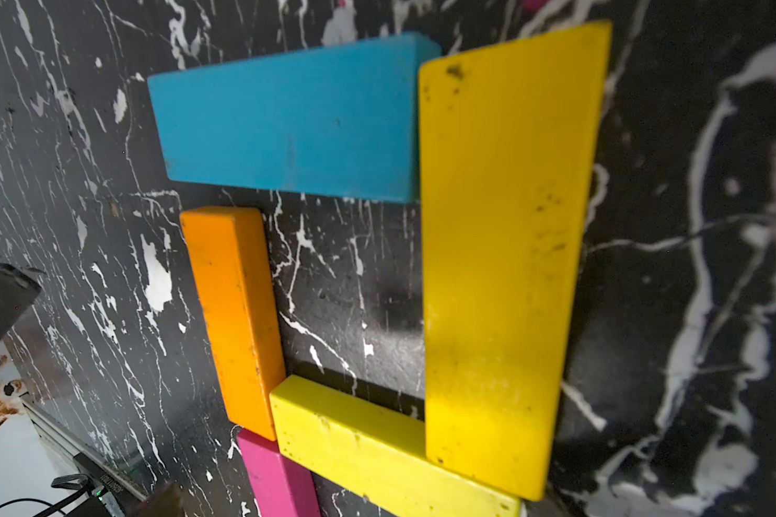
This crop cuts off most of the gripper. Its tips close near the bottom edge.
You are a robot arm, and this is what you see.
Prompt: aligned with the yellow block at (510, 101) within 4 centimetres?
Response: no

